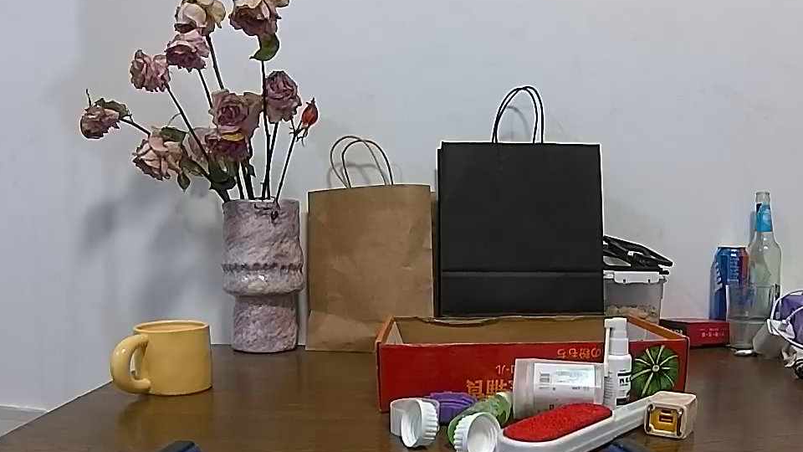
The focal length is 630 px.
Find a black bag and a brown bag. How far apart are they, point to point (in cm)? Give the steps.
Black bag: pixel (519, 232), depth ≈ 93.4 cm
Brown bag: pixel (368, 265), depth ≈ 98.8 cm
Difference in the image plane ≈ 23.6 cm
Depth difference = 98.8 - 93.4 = 5.4 cm
Straight-line distance = sqrt(difference in the image plane^2 + depth difference^2) = sqrt(23.6^2 + 5.4^2) = 24.2 cm
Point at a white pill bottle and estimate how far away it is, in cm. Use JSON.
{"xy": [556, 382], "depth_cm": 53.9}
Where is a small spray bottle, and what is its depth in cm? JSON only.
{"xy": [616, 363], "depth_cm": 57.8}
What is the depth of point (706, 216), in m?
1.029
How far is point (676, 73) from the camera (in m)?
1.009
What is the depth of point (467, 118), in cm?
103.0
